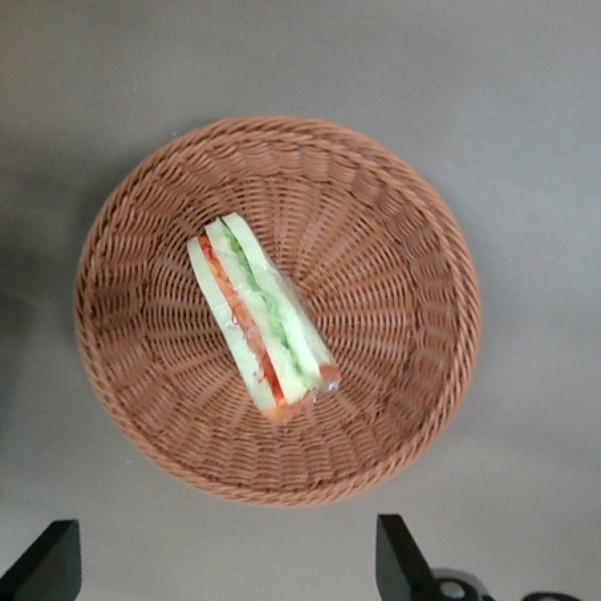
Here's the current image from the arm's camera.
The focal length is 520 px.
Prompt: Camera-to-whole basket located at (405, 398) range?
Response: 40.8 centimeters

Prompt: In the real world, how wide is the whole basket located at (405, 398)?
Response: 28.8 centimeters

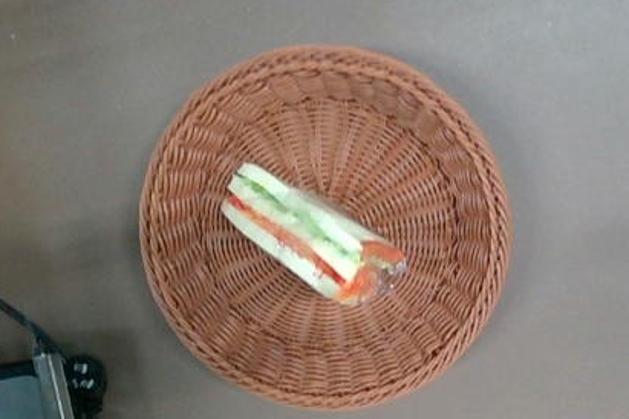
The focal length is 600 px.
Prompt: Camera-to-basket located at (205, 286) range?
Response: 51.7 centimeters

Prompt: In the real world, how wide is the basket located at (205, 286)?
Response: 29.1 centimeters

